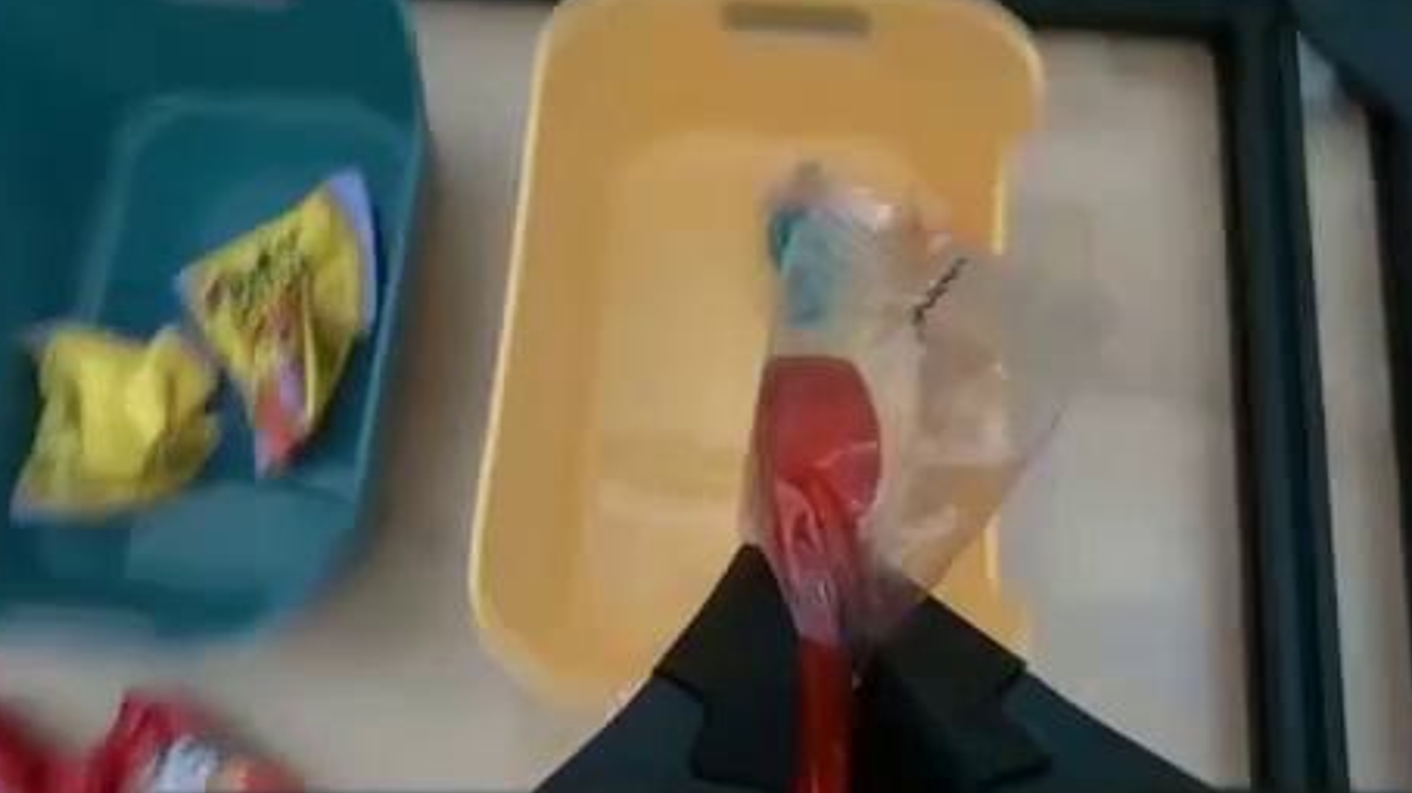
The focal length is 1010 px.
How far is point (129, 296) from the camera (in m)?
0.35
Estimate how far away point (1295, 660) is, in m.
0.31
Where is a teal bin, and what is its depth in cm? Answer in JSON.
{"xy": [160, 66], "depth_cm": 34.6}
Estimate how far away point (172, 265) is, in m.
0.35
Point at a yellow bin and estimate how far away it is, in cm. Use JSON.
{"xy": [726, 69], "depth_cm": 32.5}
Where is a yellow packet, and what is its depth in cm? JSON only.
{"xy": [125, 440], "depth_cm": 30.8}
